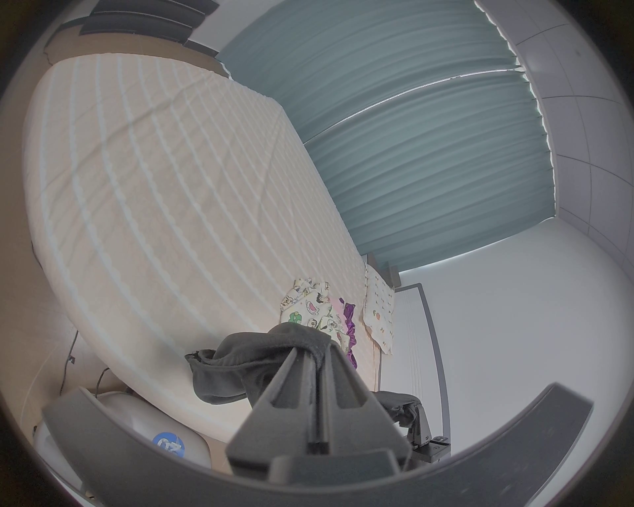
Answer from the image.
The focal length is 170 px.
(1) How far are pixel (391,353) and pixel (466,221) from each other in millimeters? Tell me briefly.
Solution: My estimate is 1473 mm.
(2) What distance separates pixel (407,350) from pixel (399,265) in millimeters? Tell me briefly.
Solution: approx 1060 mm
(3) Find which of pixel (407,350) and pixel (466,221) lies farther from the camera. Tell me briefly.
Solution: It's pixel (466,221).
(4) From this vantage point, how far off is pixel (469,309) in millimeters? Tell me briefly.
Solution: That's 1032 mm.
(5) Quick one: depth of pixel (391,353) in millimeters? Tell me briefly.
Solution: I'd estimate 1096 mm.
